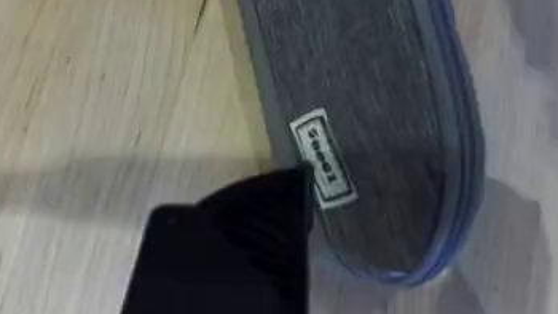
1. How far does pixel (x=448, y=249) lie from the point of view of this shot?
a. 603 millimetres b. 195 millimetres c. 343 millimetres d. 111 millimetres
b.
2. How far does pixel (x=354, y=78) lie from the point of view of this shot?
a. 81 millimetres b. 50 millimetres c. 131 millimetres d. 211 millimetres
d.
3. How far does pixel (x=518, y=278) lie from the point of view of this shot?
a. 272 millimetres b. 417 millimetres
a.
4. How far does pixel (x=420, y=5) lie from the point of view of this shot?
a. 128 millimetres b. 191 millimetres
b.
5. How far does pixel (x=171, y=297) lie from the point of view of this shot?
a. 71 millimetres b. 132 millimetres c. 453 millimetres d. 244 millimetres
b.
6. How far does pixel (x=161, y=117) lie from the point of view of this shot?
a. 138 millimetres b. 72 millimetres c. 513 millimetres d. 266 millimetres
d.
